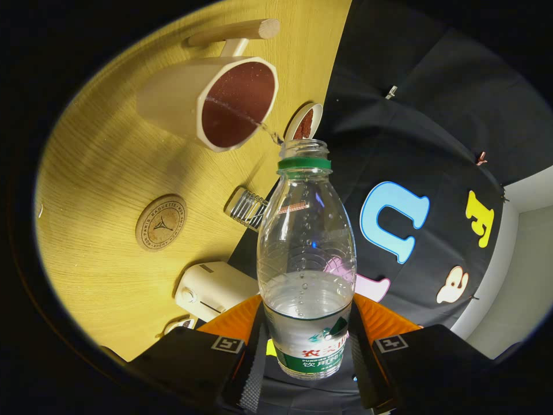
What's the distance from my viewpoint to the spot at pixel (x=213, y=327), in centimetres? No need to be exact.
9
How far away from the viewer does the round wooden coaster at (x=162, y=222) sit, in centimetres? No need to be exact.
24
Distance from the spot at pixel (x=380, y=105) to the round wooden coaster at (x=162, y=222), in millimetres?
1050
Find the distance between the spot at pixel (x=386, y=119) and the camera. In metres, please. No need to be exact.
0.74
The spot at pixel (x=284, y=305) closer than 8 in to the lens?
Yes.
